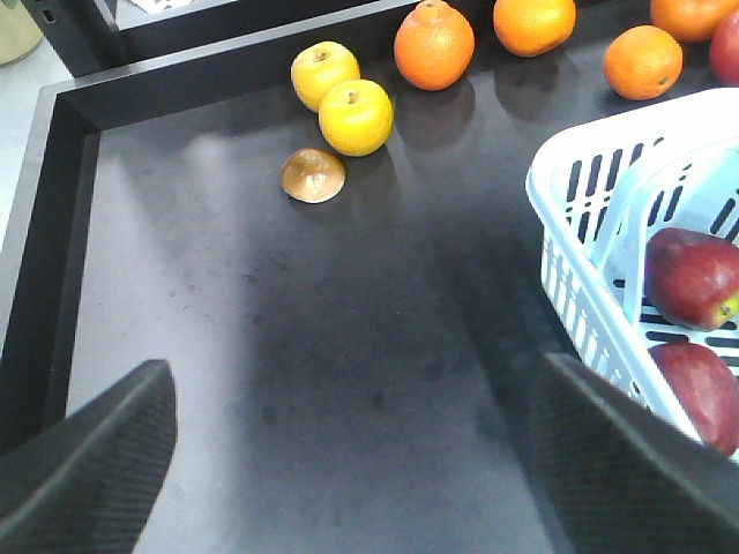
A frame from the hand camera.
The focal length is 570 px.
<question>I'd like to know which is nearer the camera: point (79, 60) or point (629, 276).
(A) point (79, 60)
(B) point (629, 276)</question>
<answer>B</answer>
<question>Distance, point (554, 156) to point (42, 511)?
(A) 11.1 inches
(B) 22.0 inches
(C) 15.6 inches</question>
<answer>C</answer>
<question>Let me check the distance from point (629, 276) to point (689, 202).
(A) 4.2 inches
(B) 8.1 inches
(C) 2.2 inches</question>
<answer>B</answer>
